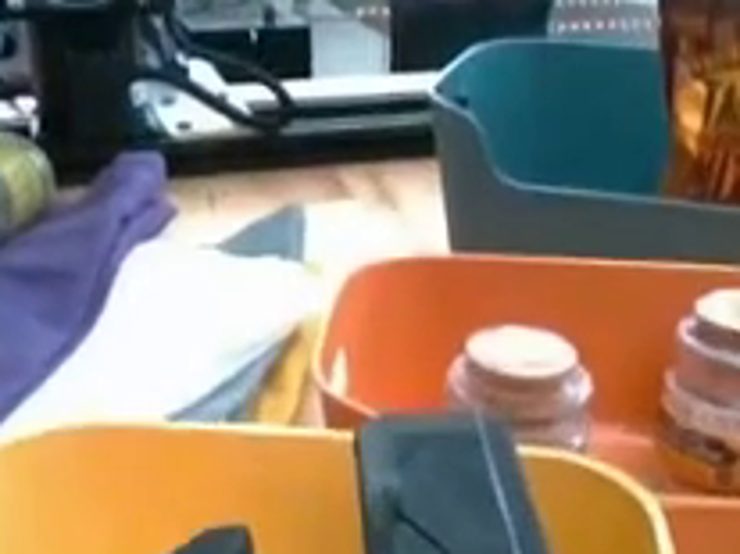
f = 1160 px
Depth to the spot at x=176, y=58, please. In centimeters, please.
Somewhere near 66.1 cm.
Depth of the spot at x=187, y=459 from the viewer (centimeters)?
27.5 cm, roughly.
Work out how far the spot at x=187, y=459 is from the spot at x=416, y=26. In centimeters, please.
It's about 356.5 cm.
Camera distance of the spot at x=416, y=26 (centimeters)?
Close to 373.9 cm.
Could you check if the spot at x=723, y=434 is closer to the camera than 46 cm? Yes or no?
yes
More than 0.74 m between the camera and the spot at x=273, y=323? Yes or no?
no
